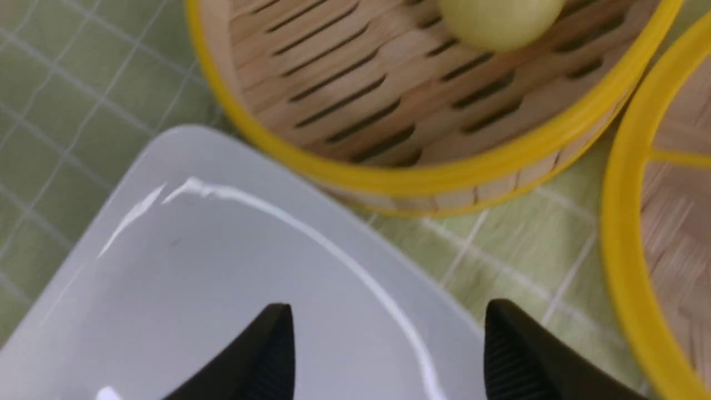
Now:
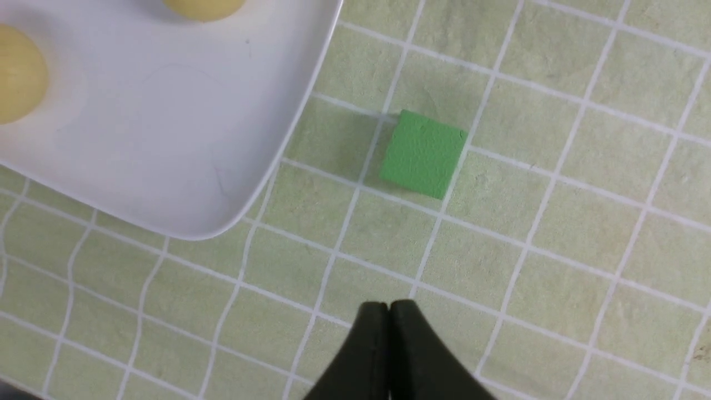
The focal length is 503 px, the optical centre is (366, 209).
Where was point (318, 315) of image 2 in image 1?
out of view
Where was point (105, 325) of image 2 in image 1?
out of view
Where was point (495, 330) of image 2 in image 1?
out of view
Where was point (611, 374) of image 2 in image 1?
out of view
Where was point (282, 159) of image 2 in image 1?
out of view
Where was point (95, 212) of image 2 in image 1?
out of view
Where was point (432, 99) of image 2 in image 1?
out of view
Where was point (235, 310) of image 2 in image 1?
out of view
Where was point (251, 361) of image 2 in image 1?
out of view
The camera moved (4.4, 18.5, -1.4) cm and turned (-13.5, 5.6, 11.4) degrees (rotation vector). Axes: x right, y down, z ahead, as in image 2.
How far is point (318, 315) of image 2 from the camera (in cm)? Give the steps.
In image 1: out of view, so can't triangulate
Depth by eye ≈ 30.0 cm
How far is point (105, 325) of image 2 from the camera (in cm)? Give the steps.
In image 1: out of view, so can't triangulate
Depth by eye ≈ 32.1 cm
